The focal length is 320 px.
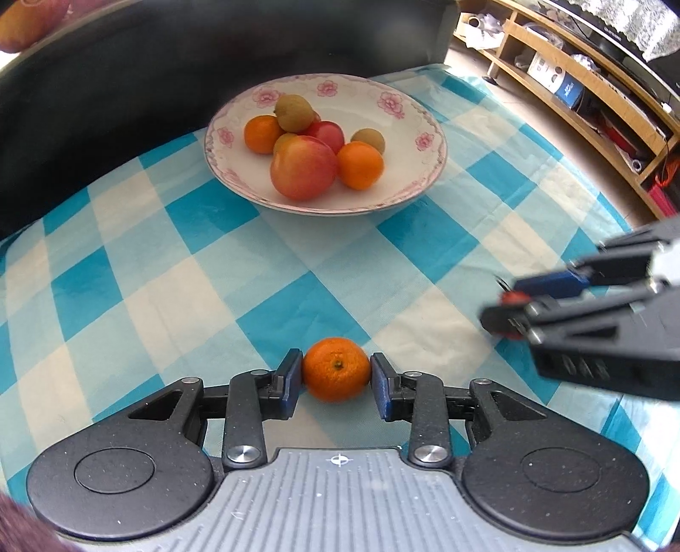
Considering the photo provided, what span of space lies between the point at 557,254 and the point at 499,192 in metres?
0.072

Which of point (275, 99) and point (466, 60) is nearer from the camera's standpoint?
point (275, 99)

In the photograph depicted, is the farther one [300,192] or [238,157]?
[238,157]

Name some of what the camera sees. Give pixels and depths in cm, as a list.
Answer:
- small mandarin [335, 368]: 13.5 cm
- white floral plate [425, 169]: 20.4 cm
- blue-and-white checked cloth [169, 276]: 17.9 cm

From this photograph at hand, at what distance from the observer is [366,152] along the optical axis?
0.193 metres

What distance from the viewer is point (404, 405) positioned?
0.324 feet

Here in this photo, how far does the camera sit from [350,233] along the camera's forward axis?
20.5cm

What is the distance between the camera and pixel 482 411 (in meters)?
0.078

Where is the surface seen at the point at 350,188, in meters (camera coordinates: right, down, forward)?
(0.008, -0.067, 0.205)

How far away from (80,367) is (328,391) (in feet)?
0.502

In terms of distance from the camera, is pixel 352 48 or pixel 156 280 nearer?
pixel 156 280

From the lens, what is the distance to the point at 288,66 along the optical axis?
24.6 centimetres

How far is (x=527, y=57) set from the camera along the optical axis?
79.2 centimetres

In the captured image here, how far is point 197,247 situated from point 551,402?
0.251 meters

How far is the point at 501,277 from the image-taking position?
19.9 centimetres

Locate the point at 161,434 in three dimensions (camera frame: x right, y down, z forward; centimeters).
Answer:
(-4.3, 3.5, 6.2)

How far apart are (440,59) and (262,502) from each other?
0.449 metres

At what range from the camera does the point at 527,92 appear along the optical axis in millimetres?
964
